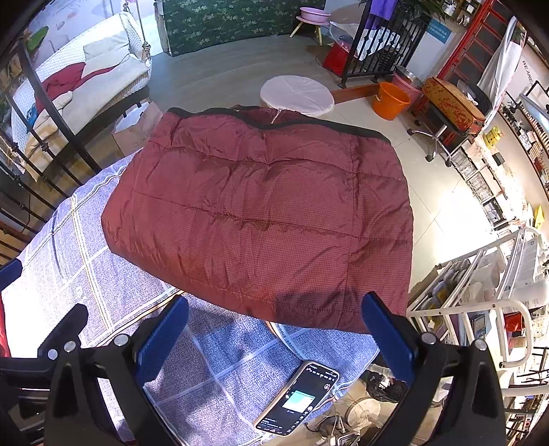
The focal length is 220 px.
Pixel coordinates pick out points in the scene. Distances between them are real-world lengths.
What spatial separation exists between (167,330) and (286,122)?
32.9cm

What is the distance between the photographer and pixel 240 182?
0.279m

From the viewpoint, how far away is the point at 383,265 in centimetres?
22.8

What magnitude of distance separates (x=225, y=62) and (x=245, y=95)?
0.541 meters

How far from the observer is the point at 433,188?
133.8 cm

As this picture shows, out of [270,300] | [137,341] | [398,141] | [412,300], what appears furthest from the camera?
[398,141]

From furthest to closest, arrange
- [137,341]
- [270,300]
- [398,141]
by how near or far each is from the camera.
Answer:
[398,141]
[270,300]
[137,341]

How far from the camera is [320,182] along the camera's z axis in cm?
26.5

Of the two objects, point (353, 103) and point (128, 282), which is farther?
point (353, 103)

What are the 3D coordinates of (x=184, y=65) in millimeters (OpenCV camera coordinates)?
(-729, -1291, 1291)

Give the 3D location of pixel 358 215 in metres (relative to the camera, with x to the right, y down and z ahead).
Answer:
(0.105, -0.010, 0.255)

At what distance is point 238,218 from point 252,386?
0.921 feet

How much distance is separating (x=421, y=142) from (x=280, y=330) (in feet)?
6.611

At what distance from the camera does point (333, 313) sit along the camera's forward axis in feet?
0.742

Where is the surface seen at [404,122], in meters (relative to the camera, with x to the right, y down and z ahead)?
(1.212, -0.960, 1.600)

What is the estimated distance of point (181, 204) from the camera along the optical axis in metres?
0.278

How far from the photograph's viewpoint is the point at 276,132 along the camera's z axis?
1.012ft

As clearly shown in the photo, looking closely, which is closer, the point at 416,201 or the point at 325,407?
the point at 325,407

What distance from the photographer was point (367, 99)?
5.273ft

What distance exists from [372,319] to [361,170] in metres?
0.227

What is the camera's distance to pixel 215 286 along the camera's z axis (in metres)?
0.253

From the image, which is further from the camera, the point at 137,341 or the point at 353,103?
the point at 353,103

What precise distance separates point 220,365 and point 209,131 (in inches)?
15.19
